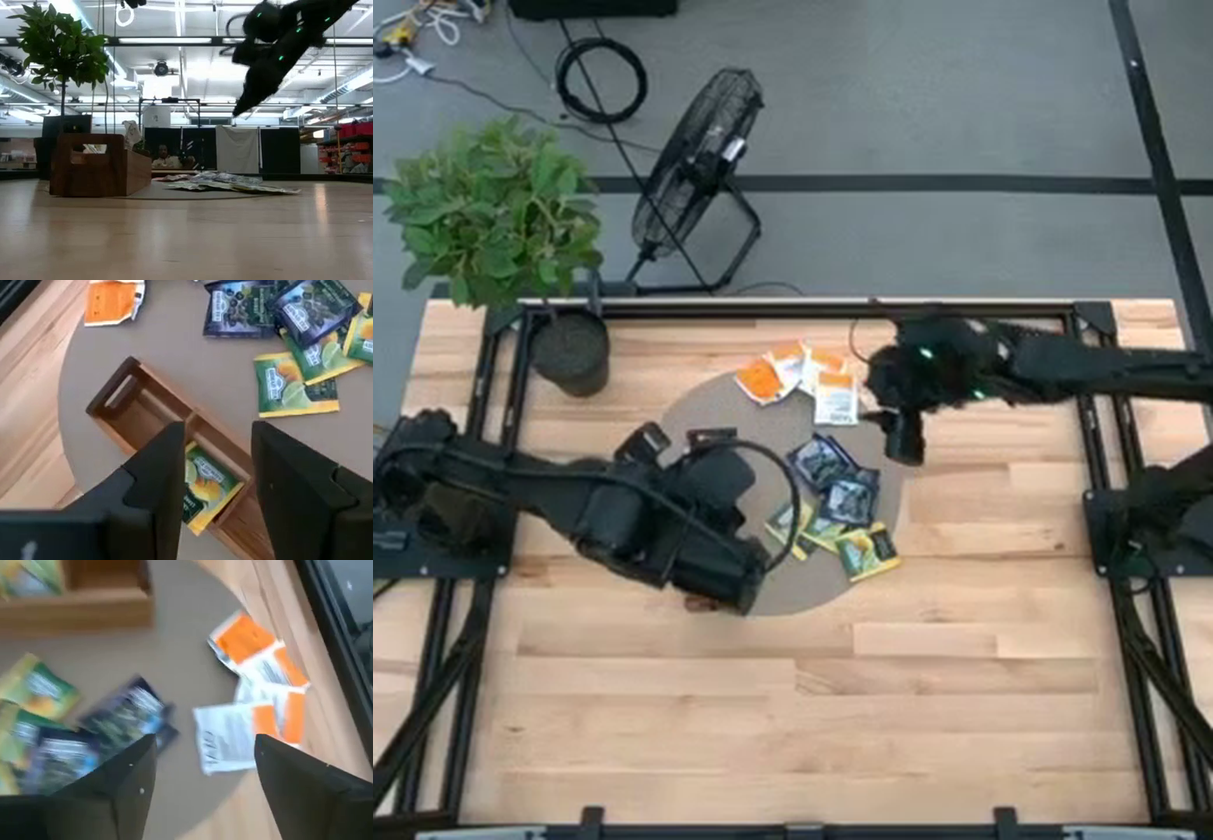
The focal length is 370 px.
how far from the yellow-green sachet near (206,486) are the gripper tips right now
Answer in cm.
Straight-line range from the fingertips to the yellow-green sachet near (206,486): 23.0 centimetres.
